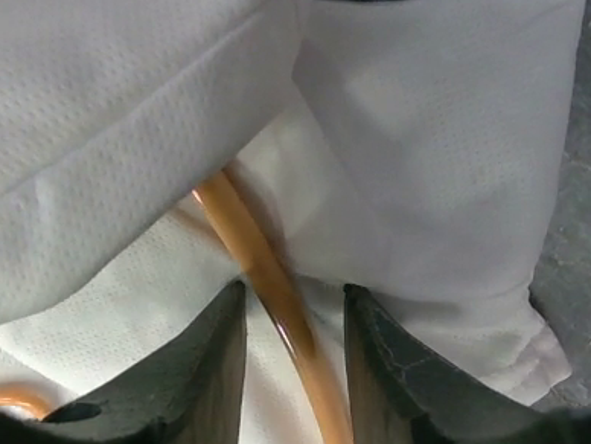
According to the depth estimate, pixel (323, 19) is 4.6 in from the camera.
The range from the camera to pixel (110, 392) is 3.3 in.
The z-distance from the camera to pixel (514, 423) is 2.6 in.
